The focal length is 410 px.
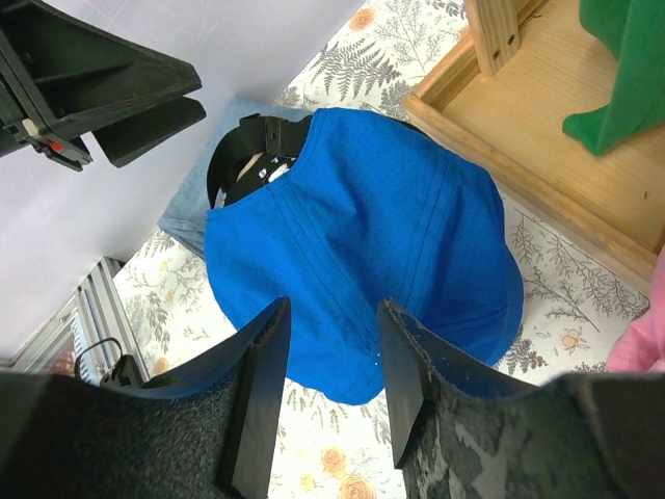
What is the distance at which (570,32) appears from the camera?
43.7 centimetres

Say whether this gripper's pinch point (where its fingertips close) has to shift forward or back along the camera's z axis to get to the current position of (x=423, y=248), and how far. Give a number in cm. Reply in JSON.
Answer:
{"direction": "forward", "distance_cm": 4.4}

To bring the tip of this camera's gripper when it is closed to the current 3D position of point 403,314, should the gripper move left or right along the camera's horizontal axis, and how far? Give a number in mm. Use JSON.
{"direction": "right", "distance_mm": 21}

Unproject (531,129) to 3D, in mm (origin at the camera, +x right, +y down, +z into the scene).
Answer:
(206, -132, 426)

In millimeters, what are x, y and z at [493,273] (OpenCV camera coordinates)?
(79, 10, 206)

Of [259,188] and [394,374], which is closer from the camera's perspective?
[394,374]

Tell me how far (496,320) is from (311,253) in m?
0.102

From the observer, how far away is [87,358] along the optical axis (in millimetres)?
651

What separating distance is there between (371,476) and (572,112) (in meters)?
0.419

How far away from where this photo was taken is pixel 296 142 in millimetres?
240

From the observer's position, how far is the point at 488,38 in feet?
1.378

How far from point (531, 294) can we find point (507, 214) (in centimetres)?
8.6

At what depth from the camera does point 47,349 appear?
2.373 feet

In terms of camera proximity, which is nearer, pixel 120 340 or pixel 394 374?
pixel 394 374

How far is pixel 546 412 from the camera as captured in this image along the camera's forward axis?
37 mm

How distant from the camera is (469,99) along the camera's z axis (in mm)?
471

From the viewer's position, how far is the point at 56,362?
71.5 cm

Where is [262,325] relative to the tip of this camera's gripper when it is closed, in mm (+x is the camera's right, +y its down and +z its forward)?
(-20, 1, -37)

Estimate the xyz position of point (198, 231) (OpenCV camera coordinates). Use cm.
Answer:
(-19.8, -3.3, 58.6)

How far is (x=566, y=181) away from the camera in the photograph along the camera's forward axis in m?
0.394

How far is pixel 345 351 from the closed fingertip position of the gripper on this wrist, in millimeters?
51

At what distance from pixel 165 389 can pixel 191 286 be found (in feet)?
1.845

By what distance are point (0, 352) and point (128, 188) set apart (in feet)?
1.336

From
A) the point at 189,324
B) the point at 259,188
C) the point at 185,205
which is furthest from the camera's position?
the point at 185,205

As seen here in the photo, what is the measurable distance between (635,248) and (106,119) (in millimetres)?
373

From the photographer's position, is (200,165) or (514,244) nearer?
(514,244)

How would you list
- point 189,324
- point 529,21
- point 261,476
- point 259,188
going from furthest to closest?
point 189,324 → point 529,21 → point 259,188 → point 261,476
